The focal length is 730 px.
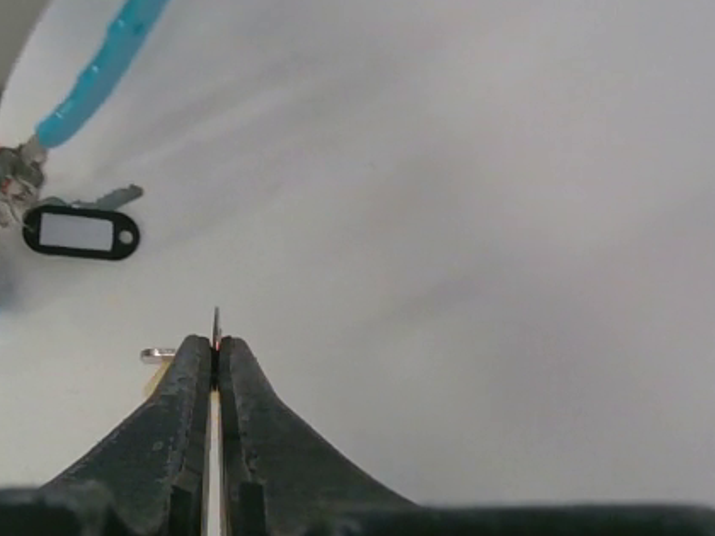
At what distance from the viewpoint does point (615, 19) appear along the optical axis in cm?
45.0

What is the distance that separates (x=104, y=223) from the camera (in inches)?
11.79

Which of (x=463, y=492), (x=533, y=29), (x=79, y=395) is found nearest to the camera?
(x=79, y=395)

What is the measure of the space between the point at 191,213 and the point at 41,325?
0.268 feet

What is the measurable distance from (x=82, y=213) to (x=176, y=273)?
47mm

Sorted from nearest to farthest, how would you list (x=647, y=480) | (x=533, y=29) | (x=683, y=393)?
1. (x=647, y=480)
2. (x=683, y=393)
3. (x=533, y=29)

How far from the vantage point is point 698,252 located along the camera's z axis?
0.41 m

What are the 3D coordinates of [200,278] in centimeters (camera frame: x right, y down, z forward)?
(-6.8, 0.4, 30.9)

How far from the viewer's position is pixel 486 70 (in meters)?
0.41

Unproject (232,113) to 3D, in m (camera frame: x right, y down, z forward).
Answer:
(-0.060, -0.073, 0.343)

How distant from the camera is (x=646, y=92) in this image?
438 millimetres

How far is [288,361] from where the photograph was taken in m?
0.31

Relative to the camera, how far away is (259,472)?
0.08m

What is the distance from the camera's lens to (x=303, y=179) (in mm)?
344

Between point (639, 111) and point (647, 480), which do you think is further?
point (639, 111)

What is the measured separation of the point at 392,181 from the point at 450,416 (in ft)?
0.37

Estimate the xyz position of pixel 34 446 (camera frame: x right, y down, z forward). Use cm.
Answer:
(-12.2, 6.8, 26.2)

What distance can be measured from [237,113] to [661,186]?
0.746 feet

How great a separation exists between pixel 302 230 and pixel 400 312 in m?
0.06

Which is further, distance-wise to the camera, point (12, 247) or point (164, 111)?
point (164, 111)

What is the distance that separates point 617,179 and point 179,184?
0.750ft

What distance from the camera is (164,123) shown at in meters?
0.33

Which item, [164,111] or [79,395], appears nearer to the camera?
[79,395]
